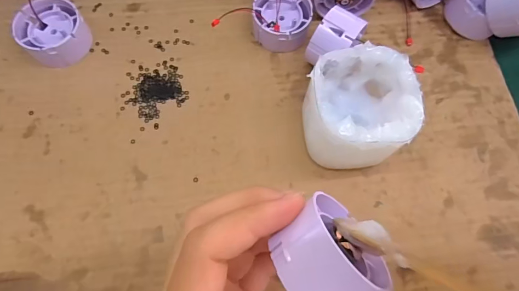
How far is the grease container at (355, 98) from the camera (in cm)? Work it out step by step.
Opposite edges: (364, 42), (364, 167)
Actual size ≈ 8.2 cm
Apparent size = 167 - 42 = 125 px
Focal length ≈ 370 px
Depth = focal length · actual size / apparent size = 370 · 8.2 / 125 = 24.3 cm
